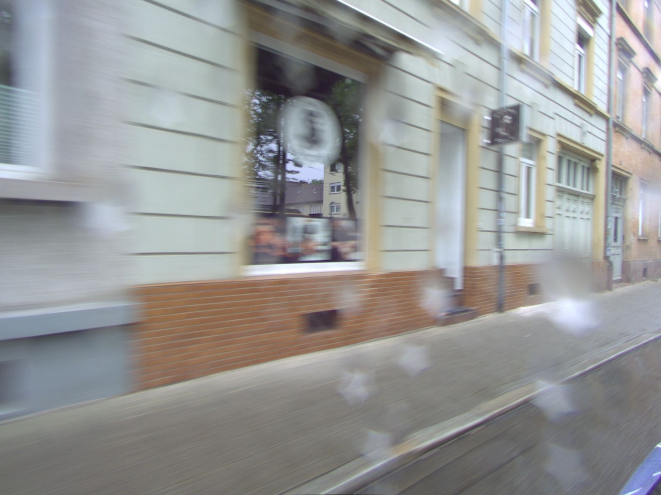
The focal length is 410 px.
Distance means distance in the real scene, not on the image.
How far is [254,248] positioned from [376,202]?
5.97 ft

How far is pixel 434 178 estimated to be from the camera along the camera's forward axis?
243 inches

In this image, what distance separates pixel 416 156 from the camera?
5917 mm

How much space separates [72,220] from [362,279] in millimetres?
3139

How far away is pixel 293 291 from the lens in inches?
176

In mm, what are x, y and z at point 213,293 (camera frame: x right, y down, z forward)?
(-1091, 419, 3883)

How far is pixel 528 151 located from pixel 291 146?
6.16 metres

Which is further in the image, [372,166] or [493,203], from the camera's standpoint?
[493,203]

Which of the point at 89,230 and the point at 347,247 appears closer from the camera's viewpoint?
the point at 89,230

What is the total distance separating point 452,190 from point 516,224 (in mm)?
1651

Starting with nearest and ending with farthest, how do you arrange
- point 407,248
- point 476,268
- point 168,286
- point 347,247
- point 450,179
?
point 168,286
point 347,247
point 407,248
point 476,268
point 450,179

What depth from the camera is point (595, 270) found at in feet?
36.9

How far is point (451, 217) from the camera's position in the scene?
7.35m

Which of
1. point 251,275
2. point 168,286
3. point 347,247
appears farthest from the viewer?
point 347,247

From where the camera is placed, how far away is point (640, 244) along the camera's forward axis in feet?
45.0

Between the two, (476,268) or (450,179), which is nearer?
(476,268)

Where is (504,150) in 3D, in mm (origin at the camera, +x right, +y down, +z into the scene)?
(3165, -1696, 7355)

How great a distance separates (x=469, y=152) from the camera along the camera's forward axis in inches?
274

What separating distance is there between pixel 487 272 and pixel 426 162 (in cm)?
231

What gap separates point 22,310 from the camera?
297cm

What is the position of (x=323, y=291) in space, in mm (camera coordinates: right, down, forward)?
(-77, 492, 4739)

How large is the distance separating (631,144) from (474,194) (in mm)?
9476

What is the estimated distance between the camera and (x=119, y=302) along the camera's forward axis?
335 cm
